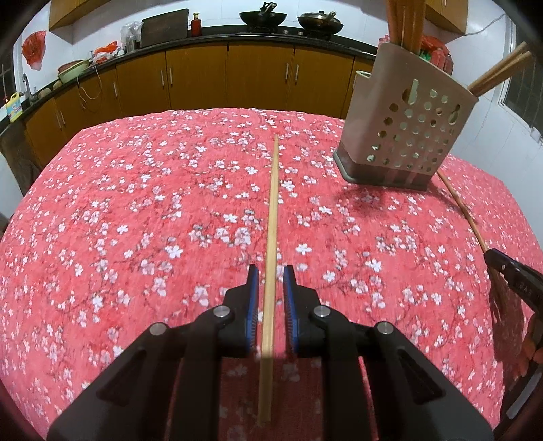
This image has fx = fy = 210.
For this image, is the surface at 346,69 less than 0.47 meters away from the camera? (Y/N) N
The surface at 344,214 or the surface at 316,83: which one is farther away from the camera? the surface at 316,83
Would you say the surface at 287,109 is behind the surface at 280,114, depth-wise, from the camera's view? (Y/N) Y
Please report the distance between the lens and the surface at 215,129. 0.248 meters
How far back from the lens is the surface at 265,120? 0.273 meters
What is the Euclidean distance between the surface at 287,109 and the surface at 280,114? 1.076 meters
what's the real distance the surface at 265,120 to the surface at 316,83 1.103 meters
